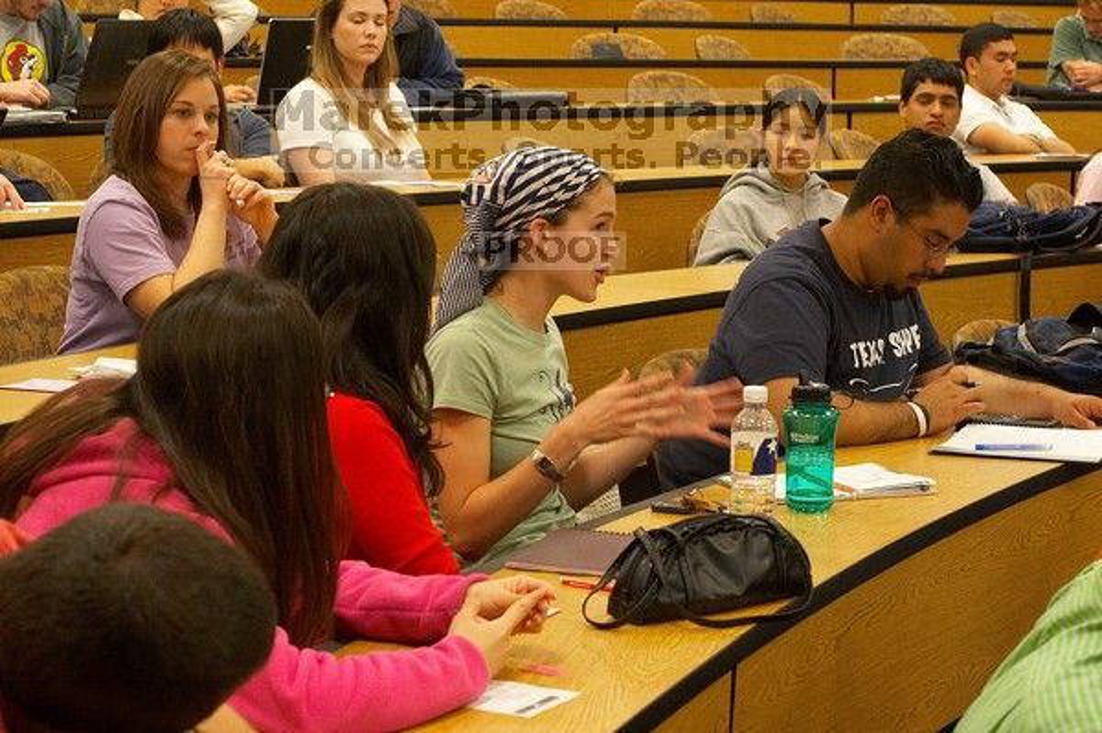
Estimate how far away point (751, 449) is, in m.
3.69
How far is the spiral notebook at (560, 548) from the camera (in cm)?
341.4
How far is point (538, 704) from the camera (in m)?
2.62
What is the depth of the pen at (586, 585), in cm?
323.8
